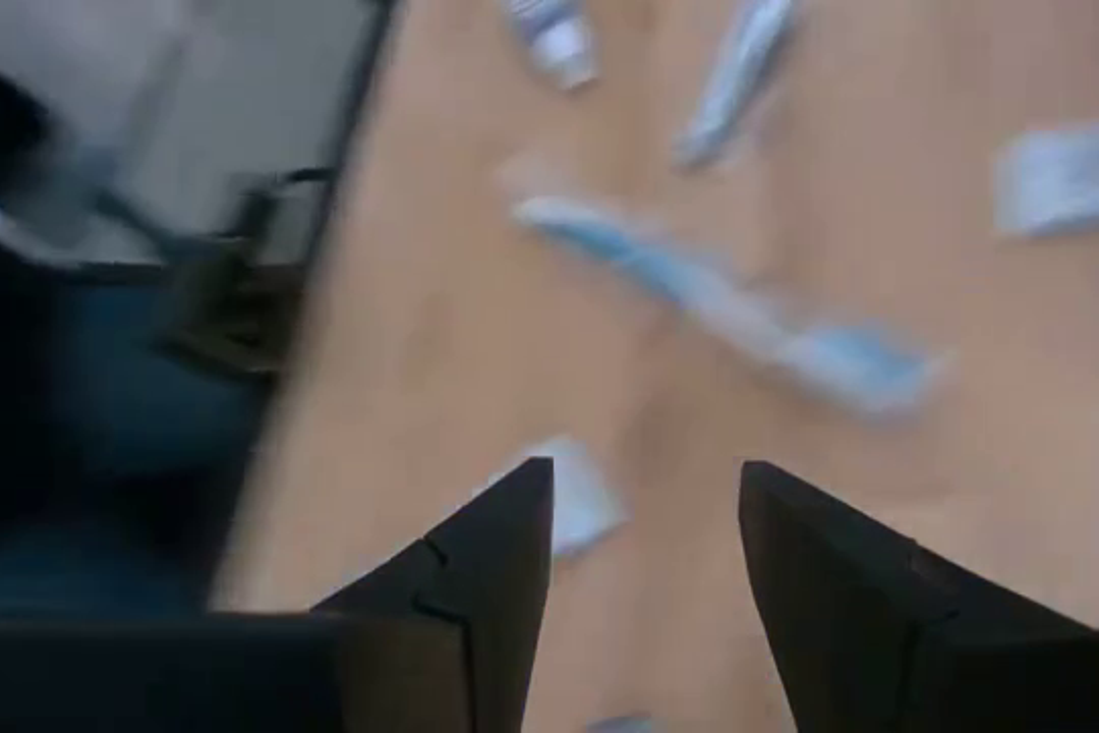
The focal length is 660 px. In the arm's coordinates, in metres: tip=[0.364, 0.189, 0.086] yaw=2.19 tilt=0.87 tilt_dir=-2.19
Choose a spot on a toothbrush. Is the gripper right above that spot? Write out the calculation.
Toothbrush: at (735, 306)
Going straight down, the gripper lands at: (754, 566)
Error right in the image ≈ 0.003 m
Error up in the image ≈ 0.085 m
Image right, in the arm's axes = (cos(yaw), sin(yaw)) = (cos(2.19), sin(2.19)) = (-0.580, 0.814)
Image up, in the arm's axes = (-sin(yaw), cos(yaw)) = (-0.814, -0.580)
Move = error right · image right + error up · image up = 0.003 · (-0.580, 0.814) + 0.085 · (-0.814, -0.580) = (-0.071, -0.047) m
New position = tip + move = (0.364, 0.189) + (-0.071, -0.047) = (0.293, 0.142) m
Distance to move = √((-0.071)² + (-0.047)²) = 0.085 m
Lined up (within 0.02 m)? 0.085 ≥ 0.02, so no
